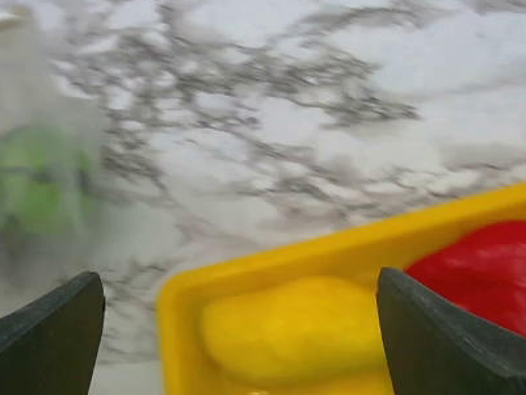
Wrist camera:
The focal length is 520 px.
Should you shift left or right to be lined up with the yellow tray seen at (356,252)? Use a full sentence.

Horizontally, the yellow tray seen at (356,252) is offset from the gripper to the right.

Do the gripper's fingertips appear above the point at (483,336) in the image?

Yes.

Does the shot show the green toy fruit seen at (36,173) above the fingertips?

Yes.

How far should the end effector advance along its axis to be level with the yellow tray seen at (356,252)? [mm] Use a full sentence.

The yellow tray seen at (356,252) lies ahead of the gripper tips, along the gripper axis, by 92 mm.

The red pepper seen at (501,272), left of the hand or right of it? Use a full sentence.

To line up with the red pepper seen at (501,272), the gripper must shift right.

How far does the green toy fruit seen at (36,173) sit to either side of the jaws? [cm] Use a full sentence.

Relative to the jaws, the side-to-side position of the green toy fruit seen at (36,173) is 14.2 cm to the left.

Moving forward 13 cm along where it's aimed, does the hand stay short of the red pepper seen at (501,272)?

No

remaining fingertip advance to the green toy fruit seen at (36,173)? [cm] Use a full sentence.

Only counting the approach direction, the green toy fruit seen at (36,173) is forward of the fingertip plane by 16.3 cm.

